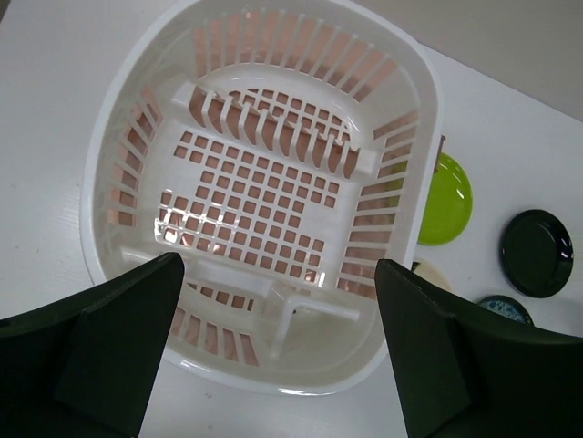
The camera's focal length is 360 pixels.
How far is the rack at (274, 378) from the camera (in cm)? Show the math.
Real span ≈ 32.5 cm
Opposite edges: (91, 144), (419, 226)
Apparent span = √((419 − 91)² + (226 − 144)²) = 338 px
Depth = focal length × real span ÷ apparent span = 360 × 32.5 ÷ 338 = 34.6 cm
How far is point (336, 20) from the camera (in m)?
0.415
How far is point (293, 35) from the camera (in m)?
0.447
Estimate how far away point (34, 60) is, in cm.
44.9
